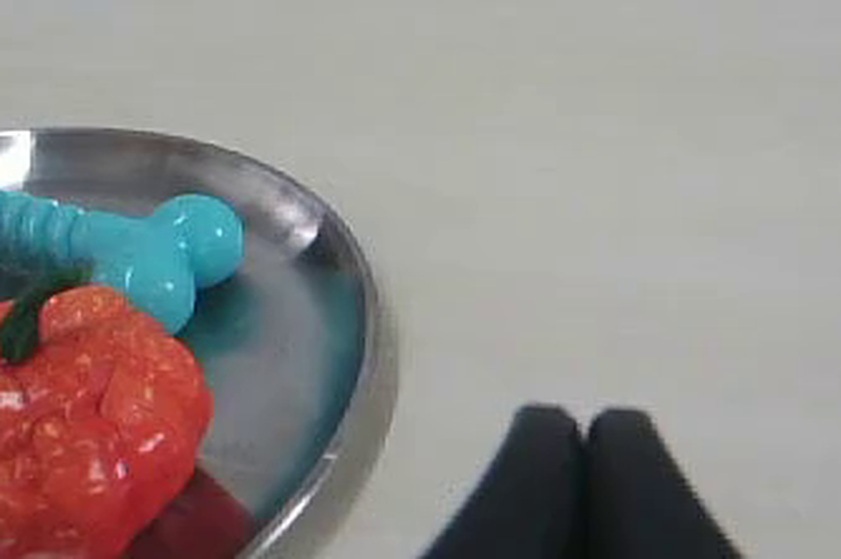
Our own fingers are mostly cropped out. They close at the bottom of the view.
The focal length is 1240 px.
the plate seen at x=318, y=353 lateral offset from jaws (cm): left 7.2
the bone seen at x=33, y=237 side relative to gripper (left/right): left
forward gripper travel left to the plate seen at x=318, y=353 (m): 0.243
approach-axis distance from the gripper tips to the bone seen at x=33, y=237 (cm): 27.3
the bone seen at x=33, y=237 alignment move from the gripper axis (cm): left 16.6, then down 8.3
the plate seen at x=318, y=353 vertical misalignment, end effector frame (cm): down 10.9
